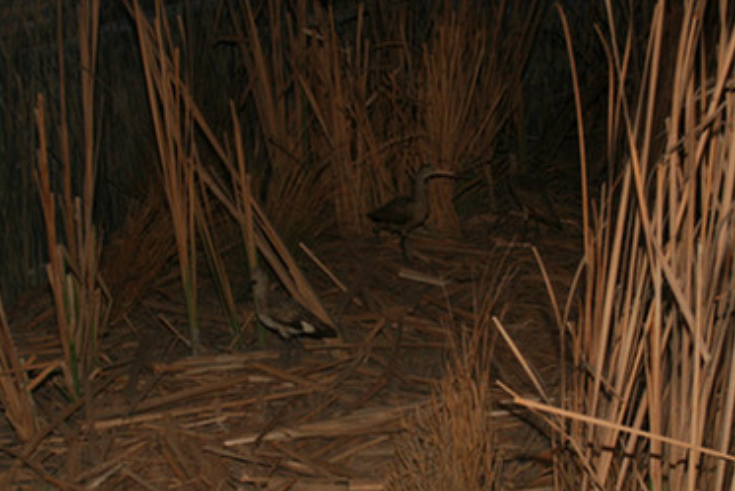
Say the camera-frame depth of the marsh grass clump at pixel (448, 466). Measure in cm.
About 219.7 cm.

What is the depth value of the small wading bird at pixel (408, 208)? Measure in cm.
About 322.0 cm.

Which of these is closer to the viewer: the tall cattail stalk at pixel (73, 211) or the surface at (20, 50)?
The tall cattail stalk at pixel (73, 211).

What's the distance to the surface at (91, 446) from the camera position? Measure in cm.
About 256.8 cm.

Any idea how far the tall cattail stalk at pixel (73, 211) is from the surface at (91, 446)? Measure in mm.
About 464 mm.

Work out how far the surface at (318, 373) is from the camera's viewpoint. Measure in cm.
About 282.5 cm.

